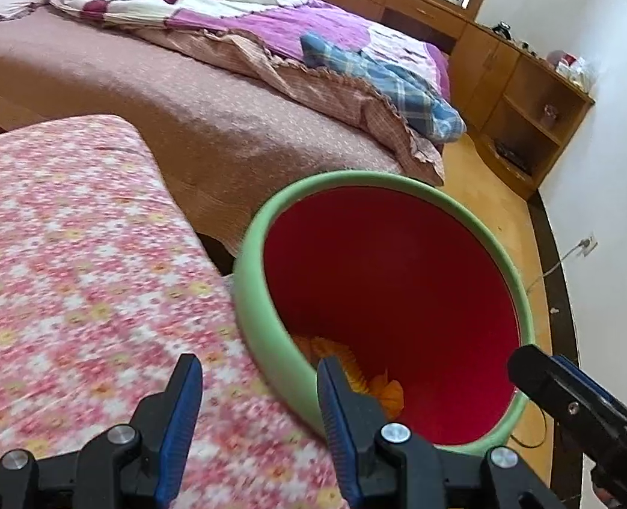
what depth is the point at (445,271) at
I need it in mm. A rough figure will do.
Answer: Maybe 348 mm.
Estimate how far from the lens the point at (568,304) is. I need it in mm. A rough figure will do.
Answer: 1241 mm.
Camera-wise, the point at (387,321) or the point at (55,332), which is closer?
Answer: The point at (55,332), it seems.
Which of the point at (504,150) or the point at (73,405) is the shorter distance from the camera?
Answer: The nearer one is the point at (73,405).
